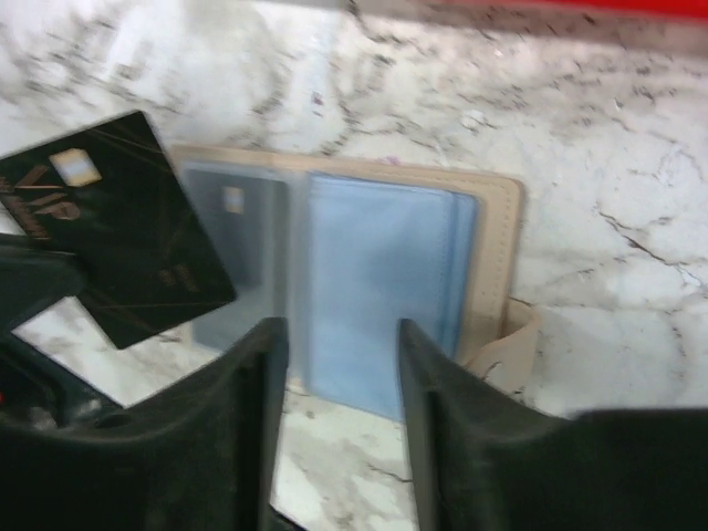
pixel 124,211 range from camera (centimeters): 16
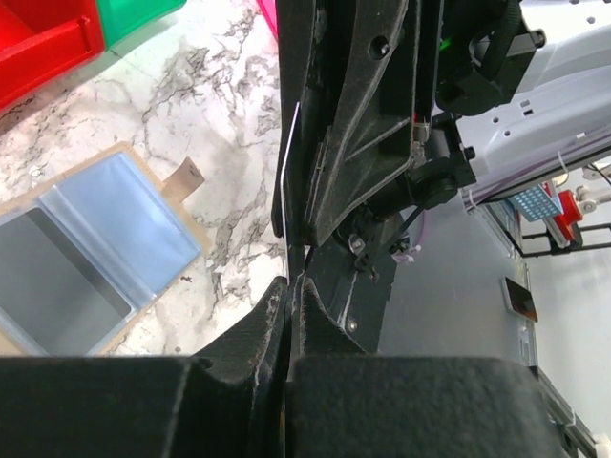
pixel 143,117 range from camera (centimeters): 34
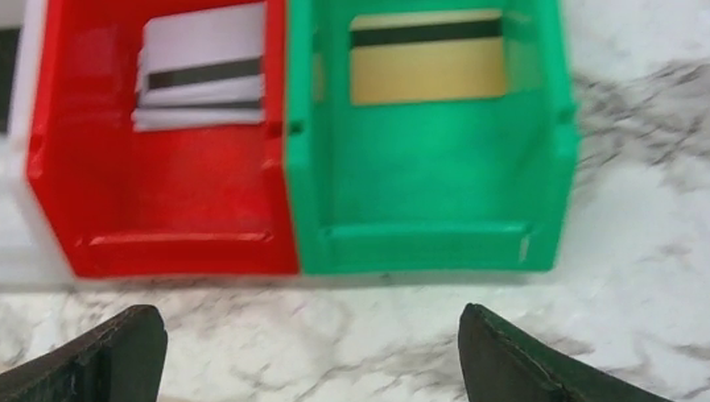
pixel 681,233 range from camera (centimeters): 30
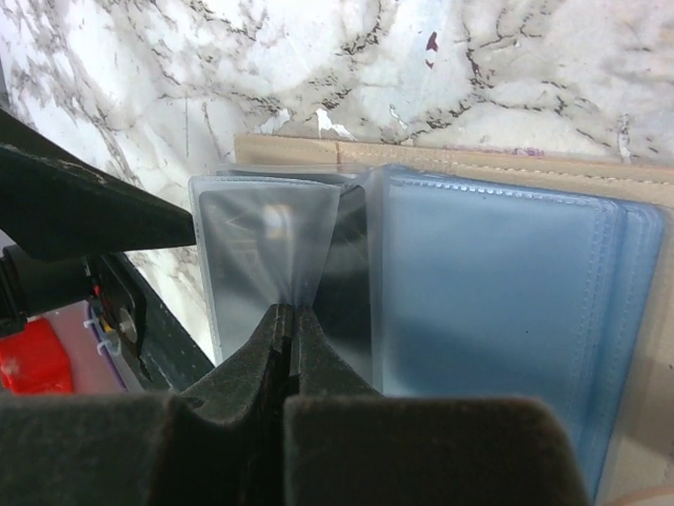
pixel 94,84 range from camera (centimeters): 29
